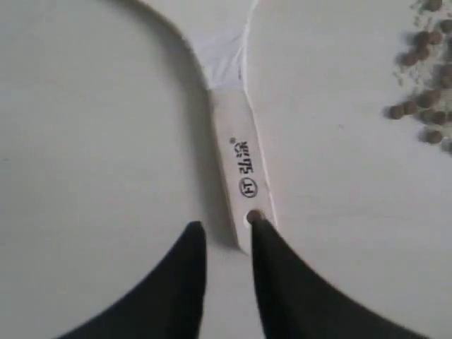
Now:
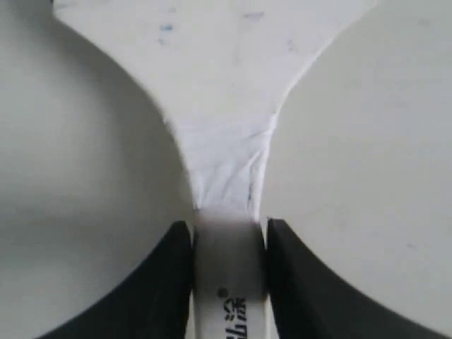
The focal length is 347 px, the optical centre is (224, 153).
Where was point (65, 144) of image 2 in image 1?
[106, 40]
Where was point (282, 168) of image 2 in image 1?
[257, 66]
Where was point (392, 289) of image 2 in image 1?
[330, 160]
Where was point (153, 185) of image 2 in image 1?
[167, 74]
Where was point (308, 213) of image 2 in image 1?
[274, 100]
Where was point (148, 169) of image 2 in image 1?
[164, 62]
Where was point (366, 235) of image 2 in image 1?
[312, 118]
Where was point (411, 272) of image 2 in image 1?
[342, 147]
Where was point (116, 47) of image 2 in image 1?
out of view
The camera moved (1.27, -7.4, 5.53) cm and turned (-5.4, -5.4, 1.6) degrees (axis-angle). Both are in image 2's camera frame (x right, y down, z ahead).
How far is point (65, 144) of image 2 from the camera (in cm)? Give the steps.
Same point in image 1: (106, 40)
Lens distortion: small
Corrected for the turn = (106, 40) rotated by (5.4, 5.4, -1.6) degrees = (134, 9)
Parallax in y = 9 - 144 = -135 px
Pixels from centre = 9 - 153 = -144 px
Depth = (focal length * move down - pixels from centre * move ahead) / parallax = (347 * (-7.4) - (-144) * 5.53) / (-135) = (-2567.8 - (-796.32)) / (-135) = -1771.48 / (-135) = 13.1 cm
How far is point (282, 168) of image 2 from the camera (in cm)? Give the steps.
Same point in image 1: (257, 66)
Lens distortion: small
Corrected for the turn = (257, 66) rotated by (5.4, 5.4, -1.6) degrees = (289, 27)
Parallax in y = 27 - 168 = -141 px
Pixels from centre = 27 - 153 = -126 px
Depth = (focal length * move down - pixels from centre * move ahead) / parallax = (347 * (-7.4) - (-126) * 5.53) / (-141) = (-2567.8 - (-696.78)) / (-141) = -1871.02 / (-141) = 13.3 cm
